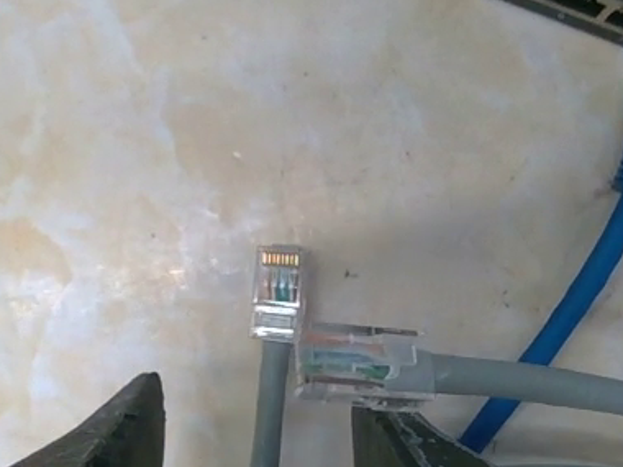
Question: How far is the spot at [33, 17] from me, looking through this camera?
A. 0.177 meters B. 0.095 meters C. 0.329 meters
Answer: A.

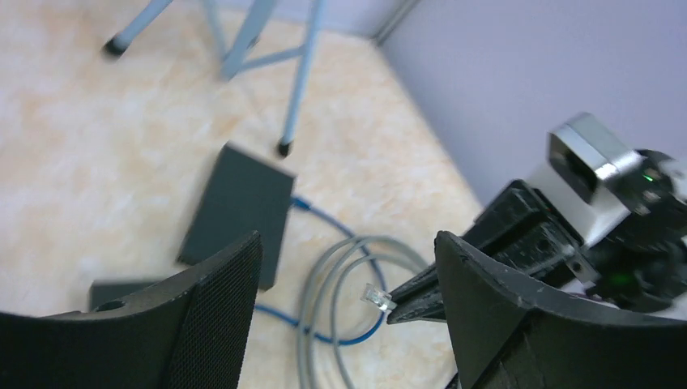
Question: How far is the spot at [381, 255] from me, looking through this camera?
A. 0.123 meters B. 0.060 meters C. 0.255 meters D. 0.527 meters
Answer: D.

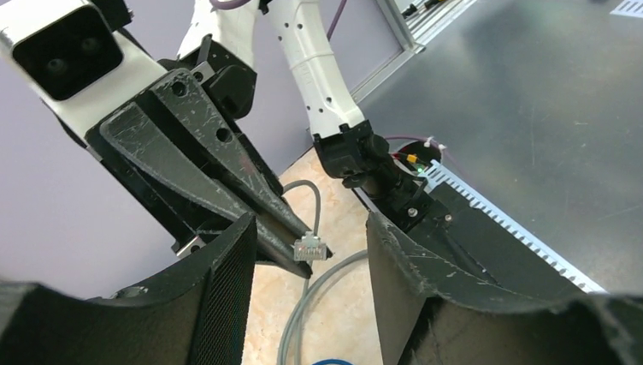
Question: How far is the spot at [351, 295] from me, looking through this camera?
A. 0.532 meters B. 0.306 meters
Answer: A.

